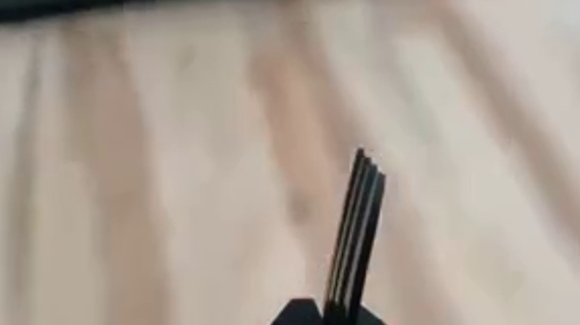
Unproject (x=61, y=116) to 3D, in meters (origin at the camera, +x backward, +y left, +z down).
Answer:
(-0.486, 0.171, -0.034)

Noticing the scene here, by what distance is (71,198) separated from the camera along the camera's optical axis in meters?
0.424

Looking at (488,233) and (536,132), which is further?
(536,132)

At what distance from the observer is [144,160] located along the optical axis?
451 mm

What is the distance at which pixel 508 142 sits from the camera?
18.33 inches

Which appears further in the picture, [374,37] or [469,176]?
[374,37]

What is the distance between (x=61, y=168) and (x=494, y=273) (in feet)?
0.946

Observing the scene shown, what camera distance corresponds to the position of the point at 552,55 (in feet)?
1.797

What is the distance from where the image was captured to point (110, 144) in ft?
1.518

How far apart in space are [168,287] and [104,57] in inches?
9.63

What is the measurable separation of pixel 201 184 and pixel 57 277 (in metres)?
0.111

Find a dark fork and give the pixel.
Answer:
[358, 235]

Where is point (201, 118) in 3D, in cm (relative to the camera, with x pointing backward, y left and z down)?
(-48.6, 6.6, -3.2)

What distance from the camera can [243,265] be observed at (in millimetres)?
386

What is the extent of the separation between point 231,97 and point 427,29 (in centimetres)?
18.9

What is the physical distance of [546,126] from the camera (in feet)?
1.573

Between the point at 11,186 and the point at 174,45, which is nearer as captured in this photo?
the point at 11,186

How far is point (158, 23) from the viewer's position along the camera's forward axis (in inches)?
22.80
